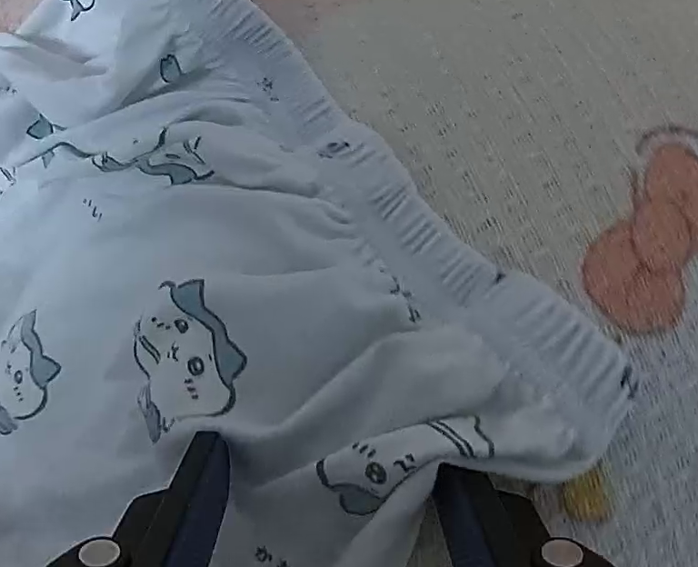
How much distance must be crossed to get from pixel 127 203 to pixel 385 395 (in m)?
0.095

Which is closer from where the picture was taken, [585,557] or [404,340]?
[585,557]

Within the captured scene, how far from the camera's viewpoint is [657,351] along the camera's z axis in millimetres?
113

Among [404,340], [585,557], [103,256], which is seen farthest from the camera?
[103,256]

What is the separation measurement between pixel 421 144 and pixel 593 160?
4.6cm

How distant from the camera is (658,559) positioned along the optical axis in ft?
0.322

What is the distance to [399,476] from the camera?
0.108m

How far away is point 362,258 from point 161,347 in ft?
0.183

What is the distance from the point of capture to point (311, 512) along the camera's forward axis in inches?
4.44

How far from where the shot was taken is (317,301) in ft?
0.428

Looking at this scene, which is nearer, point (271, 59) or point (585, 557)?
point (585, 557)

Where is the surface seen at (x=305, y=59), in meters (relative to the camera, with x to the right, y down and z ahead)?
(-0.013, -0.070, 0.165)

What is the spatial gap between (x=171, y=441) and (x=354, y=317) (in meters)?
0.054

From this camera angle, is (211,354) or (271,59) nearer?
(211,354)

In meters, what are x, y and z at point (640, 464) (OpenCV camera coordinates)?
(0.064, 0.039, 0.107)

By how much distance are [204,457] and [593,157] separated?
11.6 cm

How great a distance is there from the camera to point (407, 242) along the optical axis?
0.137 metres

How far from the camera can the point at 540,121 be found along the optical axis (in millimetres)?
139

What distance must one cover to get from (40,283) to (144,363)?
2.14 inches

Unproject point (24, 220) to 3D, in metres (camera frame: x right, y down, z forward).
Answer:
(-0.112, -0.022, 0.169)

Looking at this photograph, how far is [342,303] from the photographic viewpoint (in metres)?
0.130

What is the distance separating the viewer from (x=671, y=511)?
3.97 inches

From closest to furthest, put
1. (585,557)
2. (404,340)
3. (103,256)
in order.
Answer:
(585,557) < (404,340) < (103,256)
